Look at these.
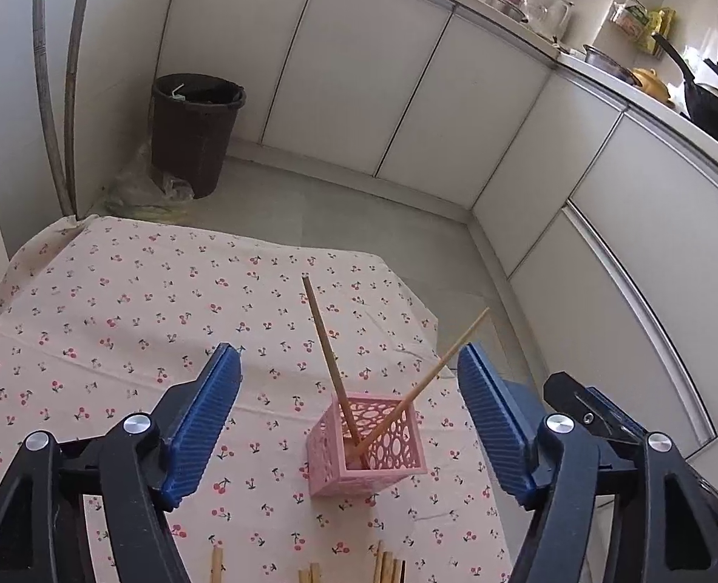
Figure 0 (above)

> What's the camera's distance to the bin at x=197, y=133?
78.8 cm
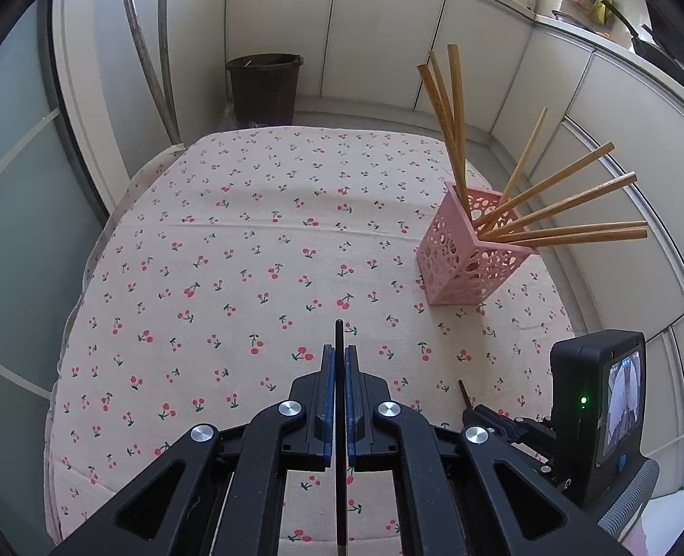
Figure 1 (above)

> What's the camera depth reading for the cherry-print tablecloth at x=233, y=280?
25.9 cm
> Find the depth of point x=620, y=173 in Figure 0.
71.8 cm
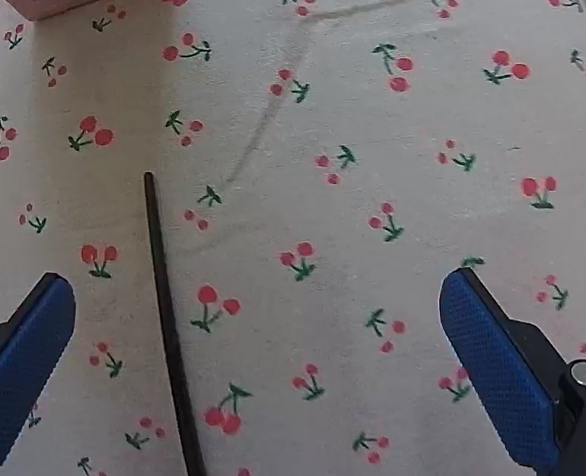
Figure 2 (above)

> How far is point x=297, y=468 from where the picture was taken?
14.4 cm
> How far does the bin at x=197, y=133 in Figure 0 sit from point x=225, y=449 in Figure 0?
75.2 cm
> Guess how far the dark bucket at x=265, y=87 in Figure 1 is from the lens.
69.9 cm
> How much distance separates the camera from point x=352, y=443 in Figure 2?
14.4 cm
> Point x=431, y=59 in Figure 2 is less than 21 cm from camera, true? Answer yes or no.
yes
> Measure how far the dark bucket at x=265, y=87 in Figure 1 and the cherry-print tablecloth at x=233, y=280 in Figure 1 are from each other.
75.0 cm
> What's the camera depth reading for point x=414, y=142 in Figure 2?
14.8 cm
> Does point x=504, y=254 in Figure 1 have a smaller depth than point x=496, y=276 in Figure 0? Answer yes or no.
yes
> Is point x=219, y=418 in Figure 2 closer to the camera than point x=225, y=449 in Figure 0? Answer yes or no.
yes
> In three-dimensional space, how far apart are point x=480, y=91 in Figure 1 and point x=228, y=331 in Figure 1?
130.1 cm
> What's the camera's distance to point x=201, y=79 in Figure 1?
66.3 cm
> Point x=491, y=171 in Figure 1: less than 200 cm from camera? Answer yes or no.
yes
